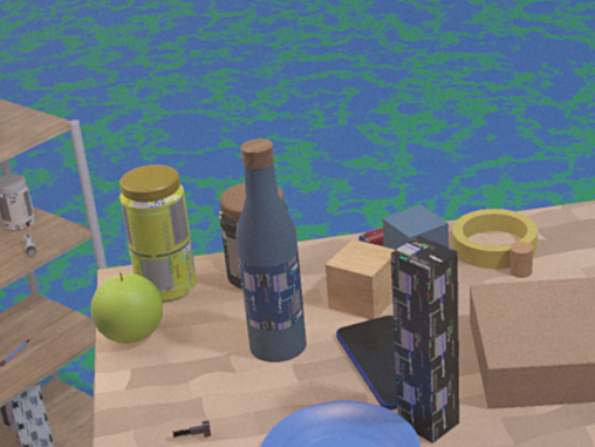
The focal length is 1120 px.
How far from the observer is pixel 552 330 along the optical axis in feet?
3.541

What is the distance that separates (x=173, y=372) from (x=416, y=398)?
27.2 centimetres

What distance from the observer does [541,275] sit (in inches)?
49.41

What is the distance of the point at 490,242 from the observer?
132.7 centimetres

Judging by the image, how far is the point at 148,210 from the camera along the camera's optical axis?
47.50 inches

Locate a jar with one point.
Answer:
(158,229)

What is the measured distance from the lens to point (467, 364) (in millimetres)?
1123

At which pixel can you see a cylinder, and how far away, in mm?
[521, 259], 1242 mm

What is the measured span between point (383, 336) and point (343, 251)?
0.365 ft

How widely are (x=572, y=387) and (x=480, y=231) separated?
13.30 inches

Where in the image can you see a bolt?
(195, 431)

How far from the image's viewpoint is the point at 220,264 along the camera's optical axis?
133.2 cm

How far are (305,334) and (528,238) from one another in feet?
0.980

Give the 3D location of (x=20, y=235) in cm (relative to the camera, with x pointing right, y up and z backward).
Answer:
(-56.3, -2.4, -231.4)

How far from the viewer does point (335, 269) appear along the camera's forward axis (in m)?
1.198

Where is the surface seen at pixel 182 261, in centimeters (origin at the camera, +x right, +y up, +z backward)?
(-12.8, -4.2, -125.0)

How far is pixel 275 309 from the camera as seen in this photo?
112.1 cm
